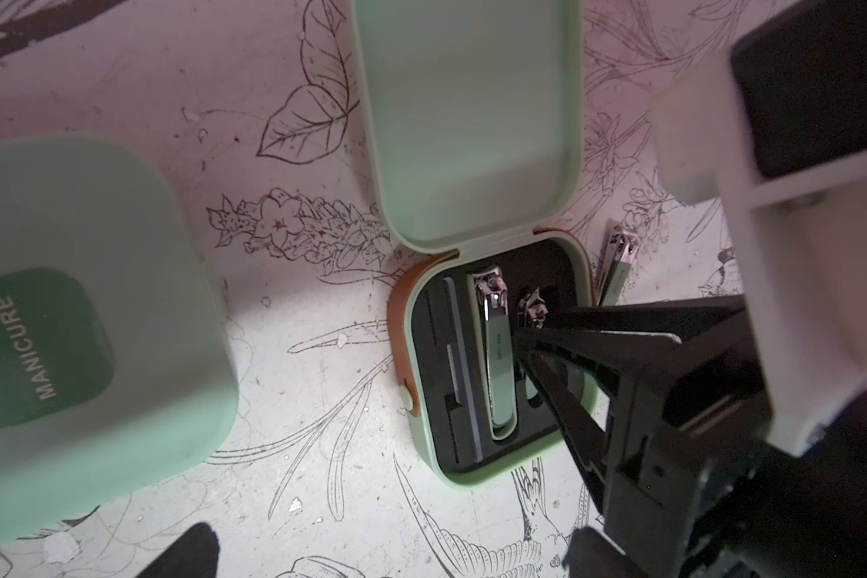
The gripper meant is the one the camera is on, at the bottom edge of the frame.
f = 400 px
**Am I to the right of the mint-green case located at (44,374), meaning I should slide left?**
yes

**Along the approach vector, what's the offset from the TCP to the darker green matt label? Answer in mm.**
Along the tool axis, the darker green matt label sits beyond the tool tip by 40 mm.

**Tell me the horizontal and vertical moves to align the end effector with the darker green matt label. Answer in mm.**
To point right at the darker green matt label, I need to shift 112 mm to the left and 32 mm up.

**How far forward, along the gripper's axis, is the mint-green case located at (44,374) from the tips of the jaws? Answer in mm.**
Only counting the approach direction, the mint-green case located at (44,374) is forward of the fingertip plane by 39 mm.

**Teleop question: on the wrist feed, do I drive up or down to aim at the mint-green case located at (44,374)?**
As shown by the wrist cam, the gripper reaches the mint-green case located at (44,374) in aim by moving up.

